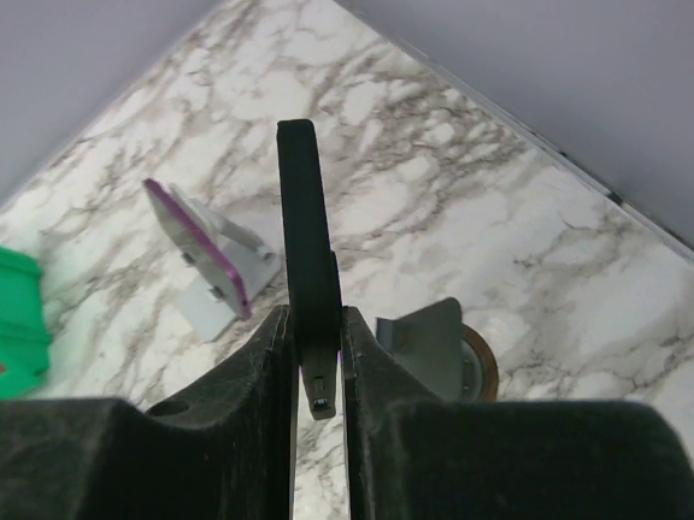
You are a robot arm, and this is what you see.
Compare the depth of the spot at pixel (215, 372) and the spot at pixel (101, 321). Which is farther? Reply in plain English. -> Of the spot at pixel (215, 372) and the spot at pixel (101, 321), the more distant from the viewpoint is the spot at pixel (101, 321).
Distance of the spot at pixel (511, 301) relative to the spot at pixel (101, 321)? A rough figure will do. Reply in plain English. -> Between the spot at pixel (101, 321) and the spot at pixel (511, 301), the distance is 17 inches.
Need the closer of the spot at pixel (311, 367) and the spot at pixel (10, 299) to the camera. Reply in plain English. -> Of the spot at pixel (311, 367) and the spot at pixel (10, 299), the one in front from the camera's view is the spot at pixel (311, 367).
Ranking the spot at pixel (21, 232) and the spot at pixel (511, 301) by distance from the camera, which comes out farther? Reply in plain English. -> Given the spot at pixel (21, 232) and the spot at pixel (511, 301), the farther one from the lens is the spot at pixel (21, 232).
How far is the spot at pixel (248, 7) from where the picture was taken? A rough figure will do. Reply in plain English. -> The estimated depth of the spot at pixel (248, 7) from the camera is 24 inches.
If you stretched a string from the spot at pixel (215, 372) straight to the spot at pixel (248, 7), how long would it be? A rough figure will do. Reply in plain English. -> Straight-line distance, the spot at pixel (215, 372) to the spot at pixel (248, 7): 24 inches.
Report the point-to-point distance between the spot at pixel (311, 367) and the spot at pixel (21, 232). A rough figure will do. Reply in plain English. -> The spot at pixel (311, 367) and the spot at pixel (21, 232) are 24 inches apart.
